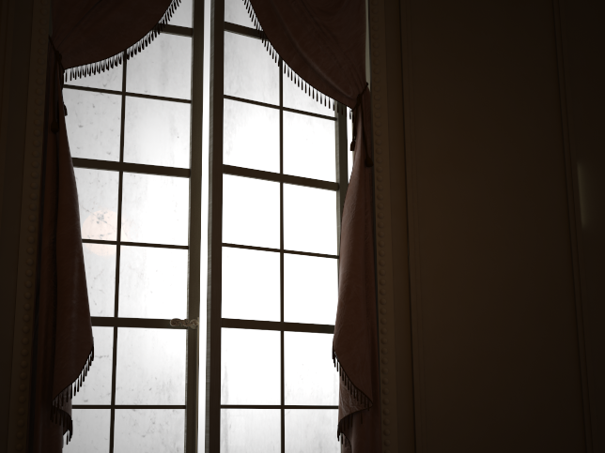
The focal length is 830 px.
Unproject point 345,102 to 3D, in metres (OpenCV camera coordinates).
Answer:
(0.18, -0.51, 3.49)

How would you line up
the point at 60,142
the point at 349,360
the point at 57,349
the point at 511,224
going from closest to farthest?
the point at 57,349 < the point at 60,142 < the point at 349,360 < the point at 511,224

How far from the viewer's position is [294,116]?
11.8 feet

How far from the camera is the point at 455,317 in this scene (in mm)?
3317

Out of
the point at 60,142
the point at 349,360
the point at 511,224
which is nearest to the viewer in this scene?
the point at 60,142

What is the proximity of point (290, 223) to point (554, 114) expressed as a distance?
119cm

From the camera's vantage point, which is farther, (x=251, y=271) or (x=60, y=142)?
(x=251, y=271)

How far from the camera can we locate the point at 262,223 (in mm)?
3394

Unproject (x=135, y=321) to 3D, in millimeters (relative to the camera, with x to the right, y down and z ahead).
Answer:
(-643, 366, 3183)

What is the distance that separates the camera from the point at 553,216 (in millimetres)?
3419

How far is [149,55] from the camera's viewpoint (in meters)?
3.46

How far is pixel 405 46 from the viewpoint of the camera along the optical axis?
354 cm

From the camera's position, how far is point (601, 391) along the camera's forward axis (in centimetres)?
325

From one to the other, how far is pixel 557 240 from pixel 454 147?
562mm

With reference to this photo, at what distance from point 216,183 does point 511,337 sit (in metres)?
1.32

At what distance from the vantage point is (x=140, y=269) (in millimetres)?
3245

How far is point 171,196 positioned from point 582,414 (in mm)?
1827

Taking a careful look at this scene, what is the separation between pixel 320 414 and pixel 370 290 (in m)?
0.56

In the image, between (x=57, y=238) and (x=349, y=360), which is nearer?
(x=57, y=238)

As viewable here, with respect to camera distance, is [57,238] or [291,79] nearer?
[57,238]

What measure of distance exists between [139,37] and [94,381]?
52.4 inches

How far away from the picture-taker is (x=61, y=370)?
2654 millimetres

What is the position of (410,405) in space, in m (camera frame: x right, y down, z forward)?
(0.42, 0.69, 3.22)
